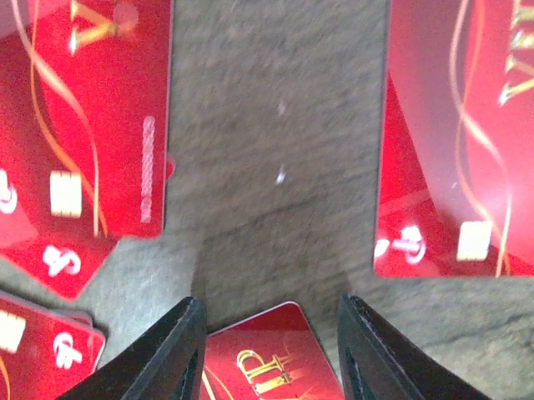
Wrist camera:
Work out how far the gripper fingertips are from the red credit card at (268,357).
The red credit card at (268,357) is 1.1 centimetres away.
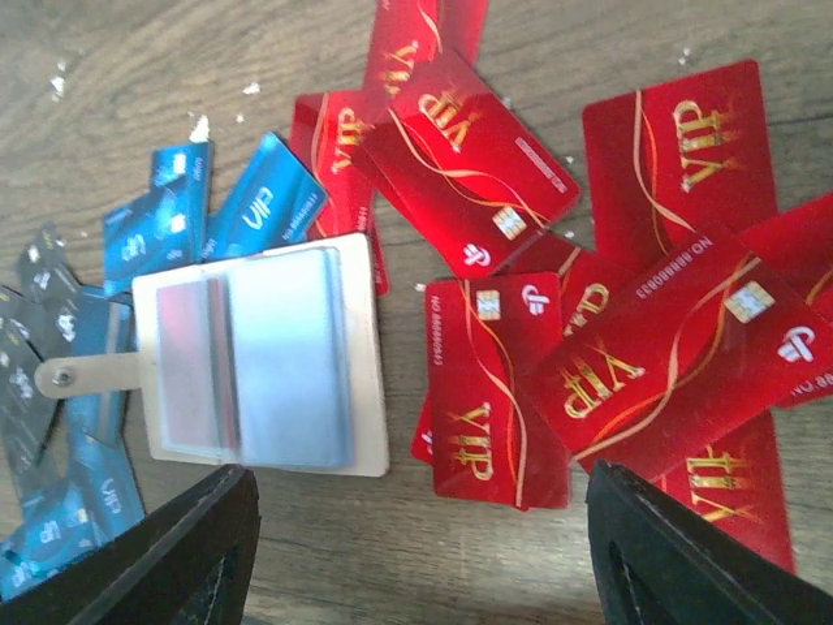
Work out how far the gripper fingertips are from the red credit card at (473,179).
The red credit card at (473,179) is 13.7 centimetres away.
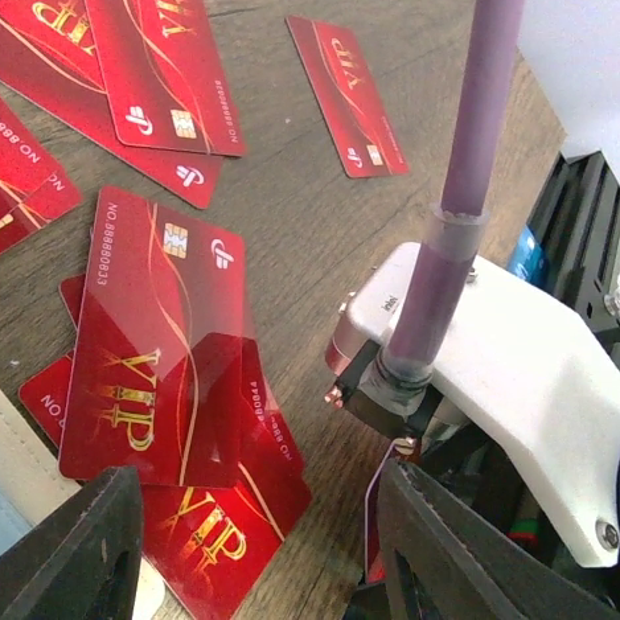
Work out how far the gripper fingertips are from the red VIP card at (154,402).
The red VIP card at (154,402) is 6.0 centimetres away.
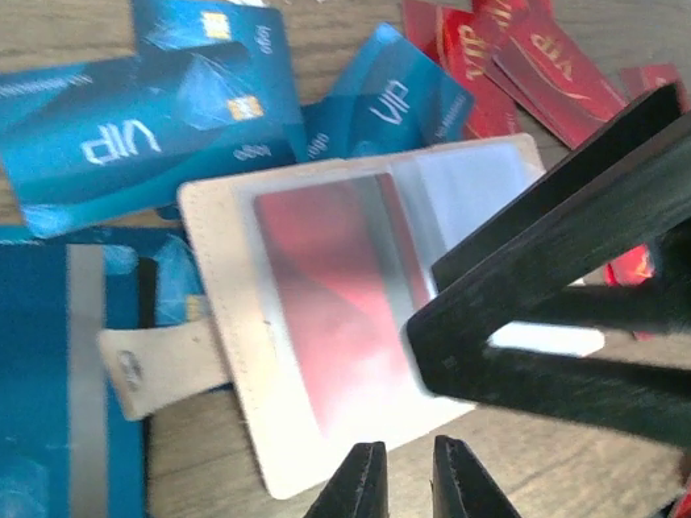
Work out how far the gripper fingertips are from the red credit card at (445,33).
The red credit card at (445,33) is 20.9 centimetres away.
